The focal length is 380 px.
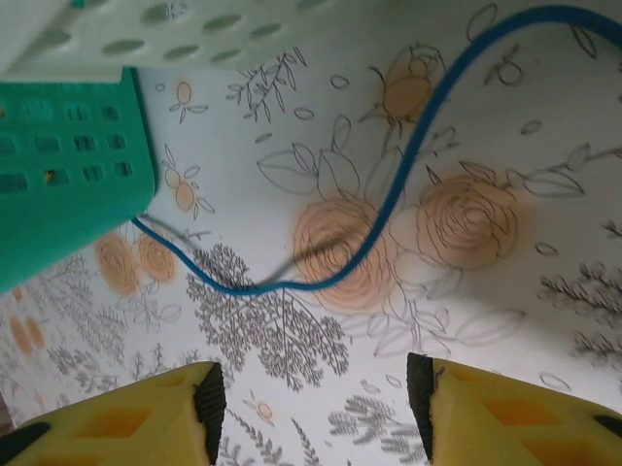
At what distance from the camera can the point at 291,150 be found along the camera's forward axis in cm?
12.7

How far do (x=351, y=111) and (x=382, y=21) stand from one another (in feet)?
0.08

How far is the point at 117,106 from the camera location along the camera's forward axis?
0.477ft

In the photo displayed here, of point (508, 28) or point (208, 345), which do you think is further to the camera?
point (208, 345)

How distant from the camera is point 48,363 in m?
0.32

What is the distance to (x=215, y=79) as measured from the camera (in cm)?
13.7

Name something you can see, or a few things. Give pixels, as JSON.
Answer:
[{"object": "loose blue cable", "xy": [390, 204]}]

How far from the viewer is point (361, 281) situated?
0.411 feet

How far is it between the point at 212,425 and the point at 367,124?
0.287 ft

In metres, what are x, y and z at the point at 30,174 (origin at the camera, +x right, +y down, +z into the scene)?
(-0.087, -0.018, 0.115)

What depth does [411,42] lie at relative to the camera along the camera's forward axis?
0.10m

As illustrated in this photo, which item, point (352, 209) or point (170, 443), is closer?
point (170, 443)

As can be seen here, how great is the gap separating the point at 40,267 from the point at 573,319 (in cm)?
16.1

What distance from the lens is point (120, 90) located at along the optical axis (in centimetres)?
14.8

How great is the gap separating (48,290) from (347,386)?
250 millimetres

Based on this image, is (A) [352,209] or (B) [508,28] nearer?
(B) [508,28]

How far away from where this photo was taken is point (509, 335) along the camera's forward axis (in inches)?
4.07

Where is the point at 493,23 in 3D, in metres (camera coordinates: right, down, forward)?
(0.042, -0.049, 0.087)
